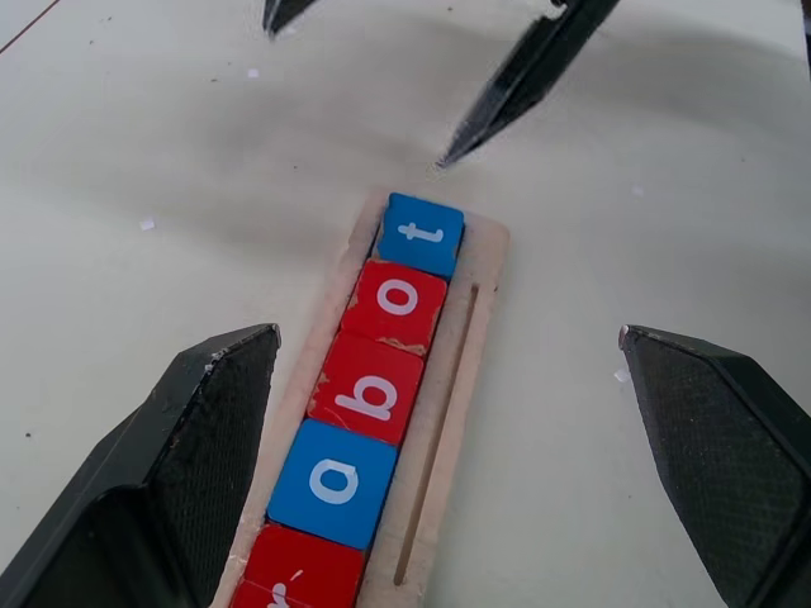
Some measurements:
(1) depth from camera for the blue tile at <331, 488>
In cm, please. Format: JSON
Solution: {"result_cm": 15.2}
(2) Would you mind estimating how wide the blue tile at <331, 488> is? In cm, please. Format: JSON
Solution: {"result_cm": 3.2}
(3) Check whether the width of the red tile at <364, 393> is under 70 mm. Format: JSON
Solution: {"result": true}
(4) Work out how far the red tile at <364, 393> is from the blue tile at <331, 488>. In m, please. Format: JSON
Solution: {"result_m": 0.032}
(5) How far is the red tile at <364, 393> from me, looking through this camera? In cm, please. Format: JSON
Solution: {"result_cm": 16.7}
